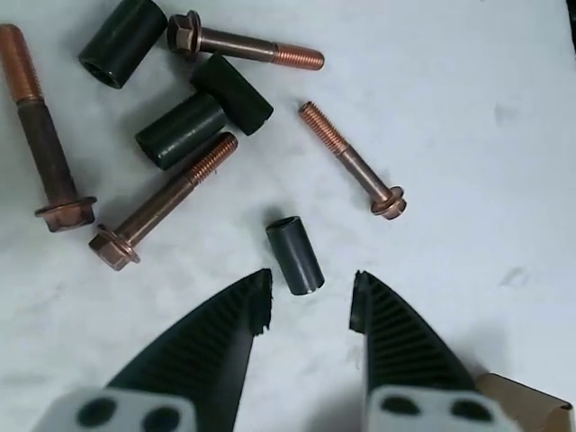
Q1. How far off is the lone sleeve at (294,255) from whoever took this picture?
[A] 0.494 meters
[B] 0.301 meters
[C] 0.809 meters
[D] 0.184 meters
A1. D

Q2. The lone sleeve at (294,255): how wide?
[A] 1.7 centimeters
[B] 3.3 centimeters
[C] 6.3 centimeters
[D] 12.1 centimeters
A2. A

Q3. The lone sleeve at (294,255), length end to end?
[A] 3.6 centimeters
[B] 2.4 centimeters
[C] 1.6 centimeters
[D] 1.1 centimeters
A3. A

